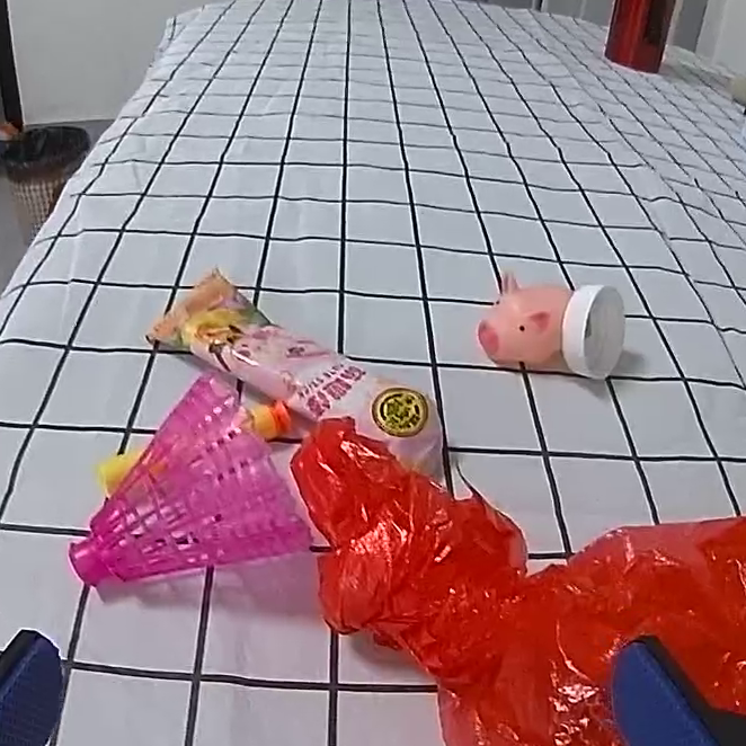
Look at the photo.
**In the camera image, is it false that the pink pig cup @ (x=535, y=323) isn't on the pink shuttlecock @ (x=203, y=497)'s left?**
No.

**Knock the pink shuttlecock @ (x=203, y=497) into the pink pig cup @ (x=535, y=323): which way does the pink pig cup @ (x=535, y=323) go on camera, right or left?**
Right.

